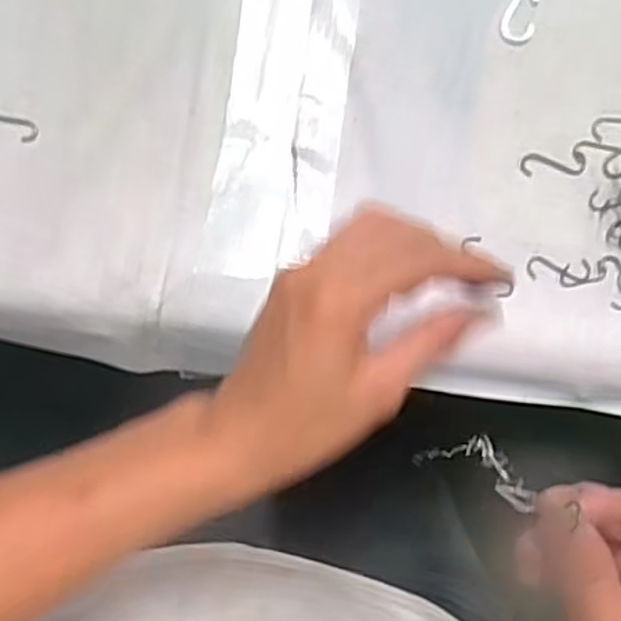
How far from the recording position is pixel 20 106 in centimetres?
45.6

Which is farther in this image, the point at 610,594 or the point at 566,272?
the point at 566,272

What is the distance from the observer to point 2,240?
449mm

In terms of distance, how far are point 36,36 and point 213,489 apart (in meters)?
0.272

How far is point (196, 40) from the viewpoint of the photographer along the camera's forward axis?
1.515ft

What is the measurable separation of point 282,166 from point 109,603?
0.241 meters

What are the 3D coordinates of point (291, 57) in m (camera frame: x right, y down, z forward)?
(-0.008, -0.133, 0.462)

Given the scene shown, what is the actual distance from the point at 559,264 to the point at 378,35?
158mm

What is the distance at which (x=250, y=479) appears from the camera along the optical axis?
12.16 inches

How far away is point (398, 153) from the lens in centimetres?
45.6

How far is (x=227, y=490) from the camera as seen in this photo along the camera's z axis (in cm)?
30.9

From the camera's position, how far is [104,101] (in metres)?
0.459

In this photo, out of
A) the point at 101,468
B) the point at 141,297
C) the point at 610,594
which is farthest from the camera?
the point at 141,297

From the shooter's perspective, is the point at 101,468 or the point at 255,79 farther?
the point at 255,79

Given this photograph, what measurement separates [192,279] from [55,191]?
0.266ft

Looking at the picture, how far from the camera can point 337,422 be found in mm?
308

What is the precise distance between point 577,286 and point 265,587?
0.237m

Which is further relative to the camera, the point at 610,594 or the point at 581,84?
the point at 581,84

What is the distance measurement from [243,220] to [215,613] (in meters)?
0.205

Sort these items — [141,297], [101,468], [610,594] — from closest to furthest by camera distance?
[610,594]
[101,468]
[141,297]

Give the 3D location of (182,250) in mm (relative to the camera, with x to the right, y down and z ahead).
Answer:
(-66, -30, 455)

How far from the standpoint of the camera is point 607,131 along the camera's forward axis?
0.462 metres

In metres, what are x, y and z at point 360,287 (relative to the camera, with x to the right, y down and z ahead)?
(0.019, -0.007, 0.302)
